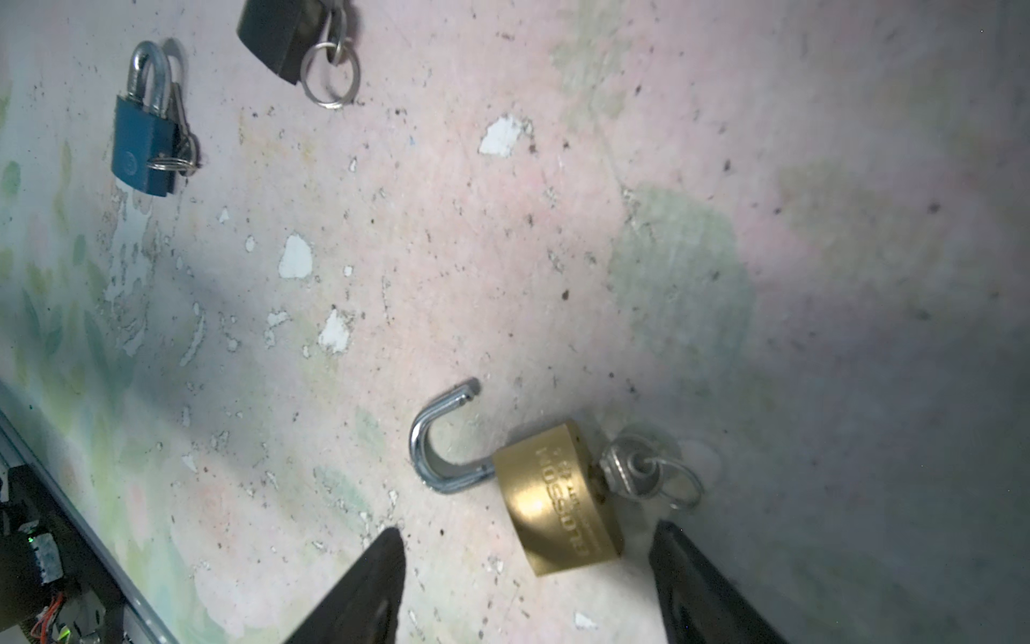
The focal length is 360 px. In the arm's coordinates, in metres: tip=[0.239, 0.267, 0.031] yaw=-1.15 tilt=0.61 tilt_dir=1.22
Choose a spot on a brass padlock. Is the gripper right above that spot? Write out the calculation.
Brass padlock: at (549, 475)
Going straight down, the gripper lands at: (529, 532)
Gap right in the picture ≈ 0.006 m
Gap up in the picture ≈ 0.016 m
Picture right, in the arm's axes = (cos(yaw), sin(yaw)) = (cos(-1.15), sin(-1.15)) = (0.408, -0.913)
Picture up, in the arm's axes = (-sin(yaw), cos(yaw)) = (0.913, 0.408)
Move = gap right × picture right + gap up × picture up = 0.006 × (0.408, -0.913) + 0.016 × (0.913, 0.408) = (0.017, 0.001) m
New position = tip + move = (0.239, 0.267) + (0.017, 0.001) = (0.256, 0.268) m
Distance to move = √(0.017² + 0.001²) = 0.017 m
Lined up (within 0.02 m)? 0.017 < 0.02, so yes
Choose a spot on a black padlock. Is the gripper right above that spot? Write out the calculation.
Black padlock: at (280, 25)
Going straight down, the gripper lands at: (529, 532)
Gap right in the picture ≈ -0.092 m
Gap up in the picture ≈ 0.151 m
Picture right, in the arm's axes = (cos(yaw), sin(yaw)) = (cos(-1.15), sin(-1.15)) = (0.408, -0.913)
Picture up, in the arm's axes = (-sin(yaw), cos(yaw)) = (0.913, 0.408)
Move = gap right × picture right + gap up × picture up = -0.092 × (0.408, -0.913) + 0.151 × (0.913, 0.408) = (0.100, 0.146) m
New position = tip + move = (0.239, 0.267) + (0.100, 0.146) = (0.339, 0.413) m
Distance to move = √(0.100² + 0.146²) = 0.177 m
Lined up (within 0.02 m)? 0.177 ≥ 0.02, so no
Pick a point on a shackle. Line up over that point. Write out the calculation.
Shackle: at (448, 477)
Going straight down, the gripper lands at: (529, 532)
Gap right in the picture ≈ -0.036 m
Gap up in the picture ≈ 0.004 m
Picture right, in the arm's axes = (cos(yaw), sin(yaw)) = (cos(-1.15), sin(-1.15)) = (0.408, -0.913)
Picture up, in the arm's axes = (-sin(yaw), cos(yaw)) = (0.913, 0.408)
Move = gap right × picture right + gap up × picture up = -0.036 × (0.408, -0.913) + 0.004 × (0.913, 0.408) = (-0.011, 0.035) m
New position = tip + move = (0.239, 0.267) + (-0.011, 0.035) = (0.228, 0.302) m
Distance to move = √((-0.011)² + 0.035²) = 0.037 m
Already lined up (within 0.02 m)? 0.037 ≥ 0.02, so no
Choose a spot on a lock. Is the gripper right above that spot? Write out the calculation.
Lock: at (145, 128)
Going straight down, the gripper lands at: (529, 532)
Gap right in the picture ≈ -0.192 m
Gap up in the picture ≈ 0.139 m
Picture right, in the arm's axes = (cos(yaw), sin(yaw)) = (cos(-1.15), sin(-1.15)) = (0.408, -0.913)
Picture up, in the arm's axes = (-sin(yaw), cos(yaw)) = (0.913, 0.408)
Move = gap right × picture right + gap up × picture up = -0.192 × (0.408, -0.913) + 0.139 × (0.913, 0.408) = (0.049, 0.232) m
New position = tip + move = (0.239, 0.267) + (0.049, 0.232) = (0.288, 0.499) m
Distance to move = √(0.049² + 0.232²) = 0.237 m
Lined up (within 0.02 m)? 0.237 ≥ 0.02, so no
